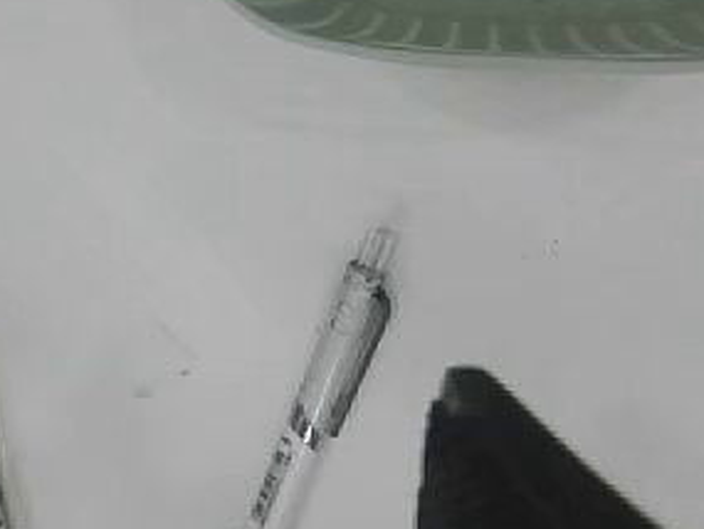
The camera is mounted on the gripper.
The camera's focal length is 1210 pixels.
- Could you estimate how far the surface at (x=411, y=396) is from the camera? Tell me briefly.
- About 13.8 in.
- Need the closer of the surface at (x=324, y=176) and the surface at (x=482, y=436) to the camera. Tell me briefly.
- The surface at (x=482, y=436) is closer to the camera.
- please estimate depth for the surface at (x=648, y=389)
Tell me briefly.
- About 13.5 in from the camera.
